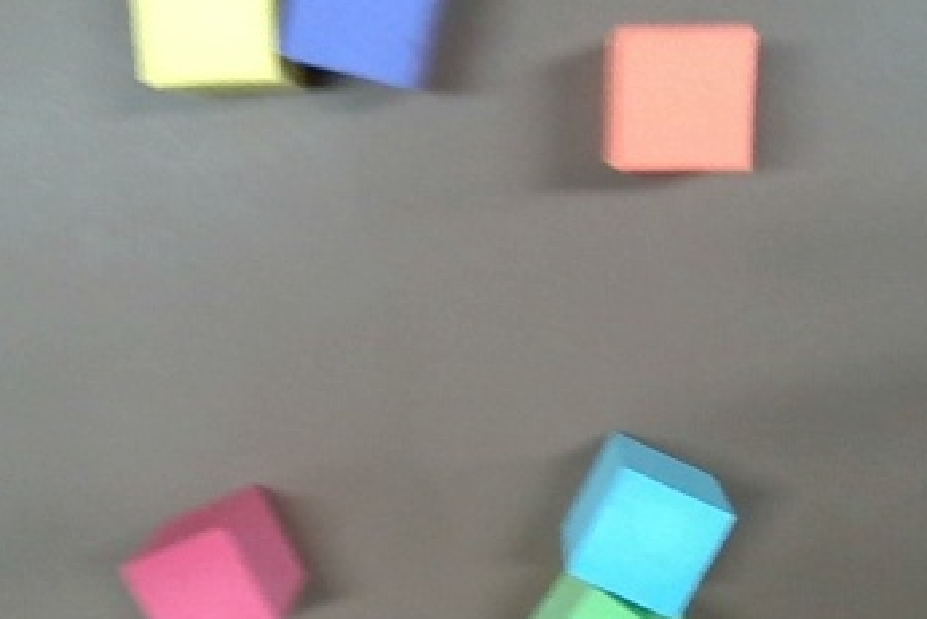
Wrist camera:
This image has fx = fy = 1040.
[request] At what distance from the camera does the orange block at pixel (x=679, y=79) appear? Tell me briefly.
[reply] Maybe 44.3cm.
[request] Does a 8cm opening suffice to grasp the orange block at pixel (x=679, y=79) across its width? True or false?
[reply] true
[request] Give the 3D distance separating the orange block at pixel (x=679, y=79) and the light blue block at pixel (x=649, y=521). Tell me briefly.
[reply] That's roughly 20.1cm.
